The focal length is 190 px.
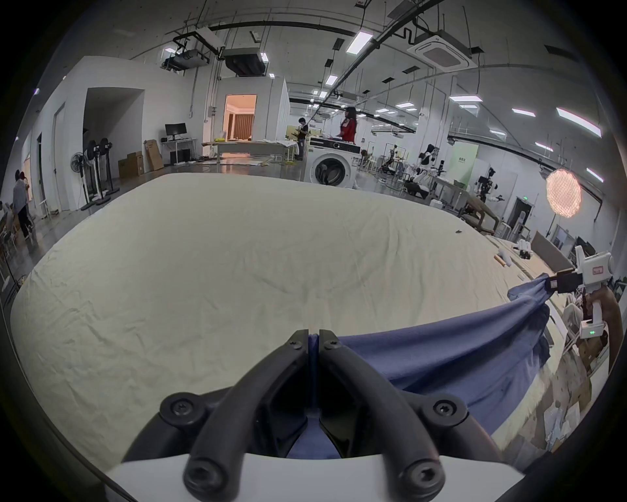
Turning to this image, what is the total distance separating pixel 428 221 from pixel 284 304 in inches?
31.54

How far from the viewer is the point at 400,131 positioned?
648.8cm

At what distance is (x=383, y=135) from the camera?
660.6 cm

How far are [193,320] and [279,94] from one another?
7.283m

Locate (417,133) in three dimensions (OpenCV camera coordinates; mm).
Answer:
(4070, -4634, 5610)

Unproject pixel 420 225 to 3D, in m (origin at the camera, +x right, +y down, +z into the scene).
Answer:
(0.438, -0.105, 0.678)

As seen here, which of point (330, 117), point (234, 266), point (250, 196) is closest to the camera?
point (234, 266)

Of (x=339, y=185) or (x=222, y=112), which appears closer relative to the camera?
(x=339, y=185)

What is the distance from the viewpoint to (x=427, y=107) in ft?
15.450

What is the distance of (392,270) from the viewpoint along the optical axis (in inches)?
15.11

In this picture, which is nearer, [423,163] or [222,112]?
[423,163]

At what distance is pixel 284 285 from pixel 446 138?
8.427 metres

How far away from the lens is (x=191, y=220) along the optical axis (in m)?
0.430

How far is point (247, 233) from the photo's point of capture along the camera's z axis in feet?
1.366

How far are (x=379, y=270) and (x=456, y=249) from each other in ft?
1.408

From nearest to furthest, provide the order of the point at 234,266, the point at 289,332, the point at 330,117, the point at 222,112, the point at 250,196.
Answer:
1. the point at 289,332
2. the point at 234,266
3. the point at 250,196
4. the point at 222,112
5. the point at 330,117

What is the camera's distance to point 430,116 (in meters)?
4.787

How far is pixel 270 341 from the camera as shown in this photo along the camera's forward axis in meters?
0.213

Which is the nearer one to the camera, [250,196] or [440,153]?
[250,196]

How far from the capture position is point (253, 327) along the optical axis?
0.739 feet

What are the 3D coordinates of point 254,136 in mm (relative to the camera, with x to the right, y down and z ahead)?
(-2099, -4068, 5562)

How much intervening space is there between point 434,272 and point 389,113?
8.865m

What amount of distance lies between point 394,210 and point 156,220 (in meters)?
0.912
